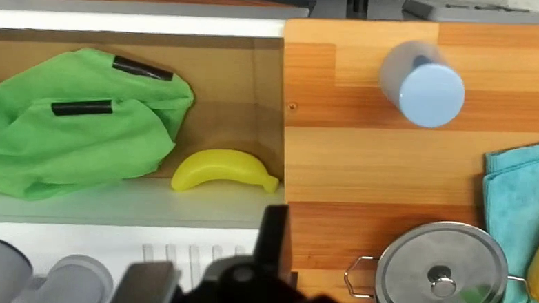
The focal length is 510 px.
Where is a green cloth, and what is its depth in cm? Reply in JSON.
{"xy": [17, 150], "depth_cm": 44.9}
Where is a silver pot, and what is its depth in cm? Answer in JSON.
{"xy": [443, 270], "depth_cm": 40.0}
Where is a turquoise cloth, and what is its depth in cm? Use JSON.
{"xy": [526, 171], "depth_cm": 37.4}
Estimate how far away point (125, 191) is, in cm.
45.9
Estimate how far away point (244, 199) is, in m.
0.451
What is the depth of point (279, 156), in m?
0.473
